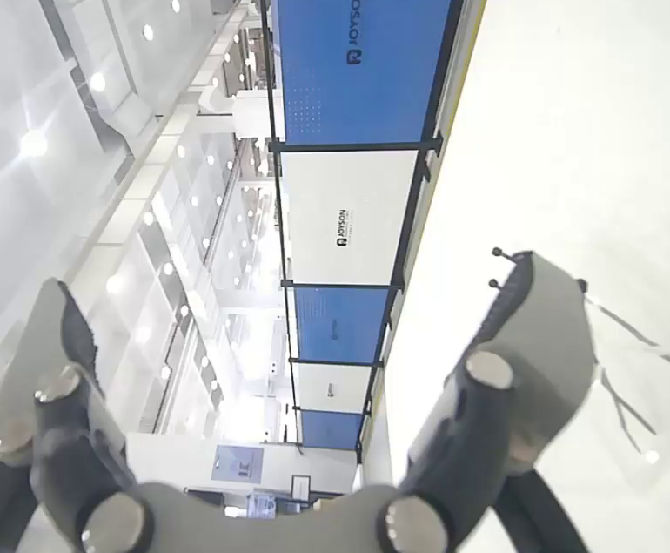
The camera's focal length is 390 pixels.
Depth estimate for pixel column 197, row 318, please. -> 5364 millimetres
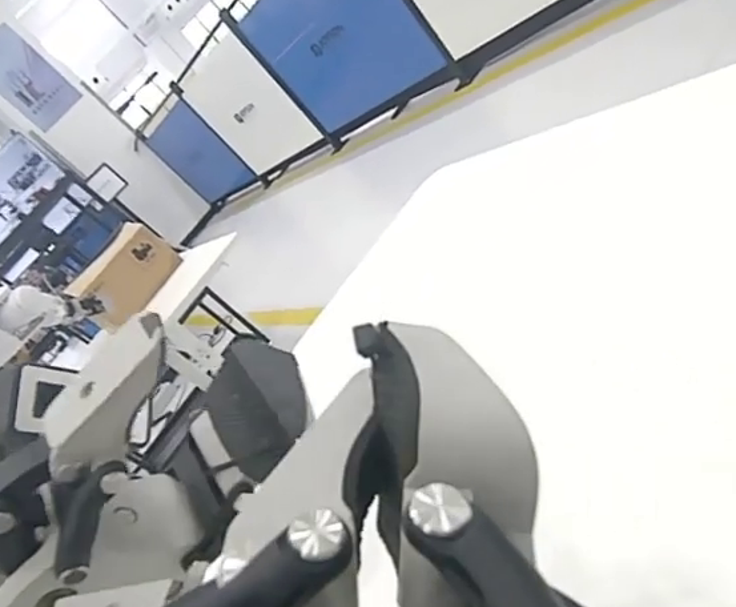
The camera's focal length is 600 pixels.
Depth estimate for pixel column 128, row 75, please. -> 5398 millimetres
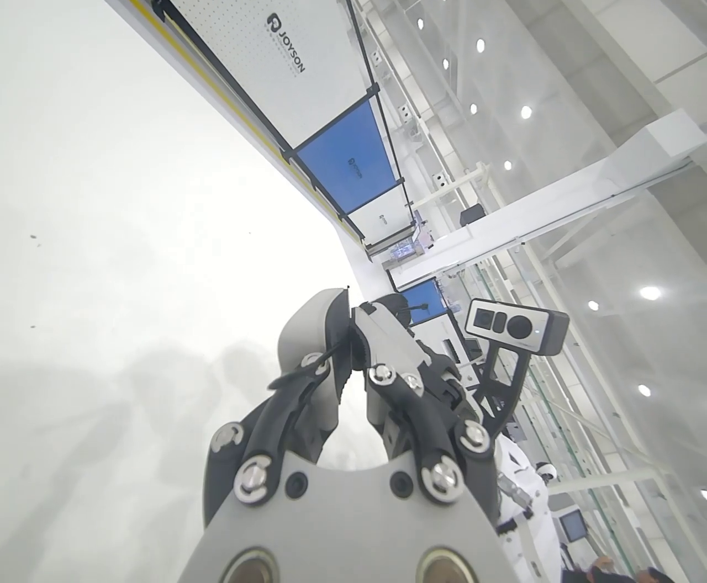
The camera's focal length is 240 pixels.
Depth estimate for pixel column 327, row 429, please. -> 98 millimetres
